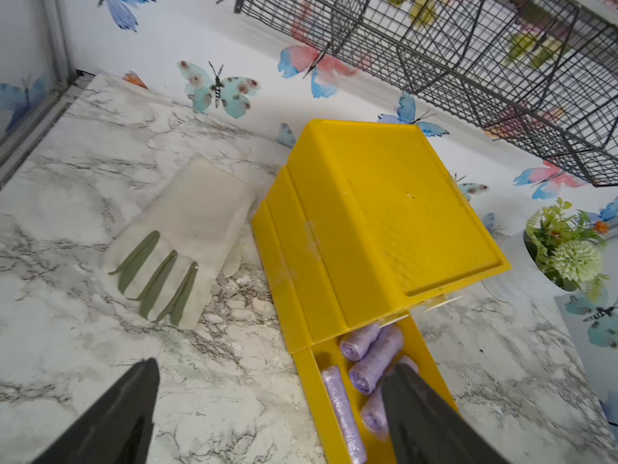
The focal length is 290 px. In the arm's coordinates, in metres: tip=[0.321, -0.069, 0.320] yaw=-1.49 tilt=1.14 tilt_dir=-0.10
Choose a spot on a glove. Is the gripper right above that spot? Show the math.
Glove: pixel (164, 260)
Spot straight below the gripper: (166, 419)
Offset right in the image ≈ -0.037 m
Offset up in the image ≈ 0.170 m
Image right, in the arm's axes = (cos(yaw), sin(yaw)) = (cos(-1.49), sin(-1.49)) = (0.081, -0.997)
Image up, in the arm's axes = (-sin(yaw), cos(yaw)) = (0.997, 0.081)
Move = offset right · image right + offset up · image up = -0.037 · (0.081, -0.997) + 0.170 · (0.997, 0.081) = (0.166, 0.051) m
New position = tip + move = (0.321, -0.069) + (0.166, 0.051) = (0.487, -0.018) m
Distance to move = √(0.166² + 0.051²) = 0.174 m
Lined up (within 0.02 m)? 0.174 ≥ 0.02, so no
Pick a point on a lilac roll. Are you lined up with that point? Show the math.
Lilac roll: pixel (366, 372)
Spot straight below the gripper: (166, 419)
Offset right in the image ≈ 0.246 m
Offset up in the image ≈ 0.051 m
Image right, in the arm's axes = (cos(yaw), sin(yaw)) = (cos(-1.49), sin(-1.49)) = (0.081, -0.997)
Image up, in the arm's axes = (-sin(yaw), cos(yaw)) = (0.997, 0.081)
Move = offset right · image right + offset up · image up = 0.246 · (0.081, -0.997) + 0.051 · (0.997, 0.081) = (0.071, -0.241) m
New position = tip + move = (0.321, -0.069) + (0.071, -0.241) = (0.392, -0.310) m
Distance to move = √(0.071² + (-0.241)²) = 0.251 m
Lined up (within 0.02 m)? 0.251 ≥ 0.02, so no
